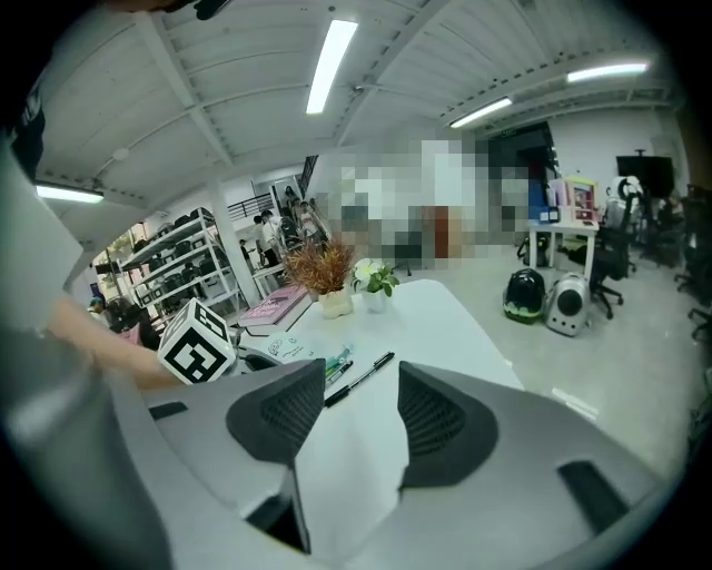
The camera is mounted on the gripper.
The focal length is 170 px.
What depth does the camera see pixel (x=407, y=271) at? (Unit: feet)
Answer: The depth is 9.2 feet.
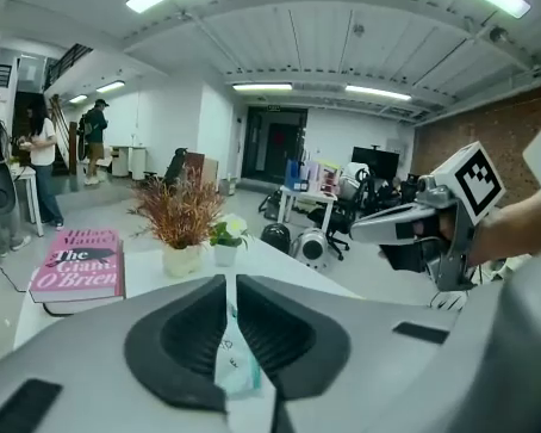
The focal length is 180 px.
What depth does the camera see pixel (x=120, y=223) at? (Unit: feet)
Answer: The depth is 6.1 feet.
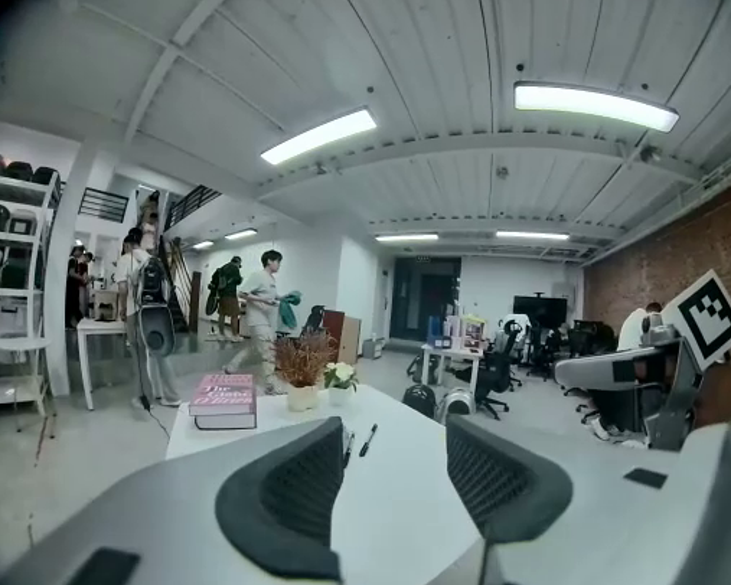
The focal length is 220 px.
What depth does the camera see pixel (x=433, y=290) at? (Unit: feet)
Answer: The depth is 15.3 feet.
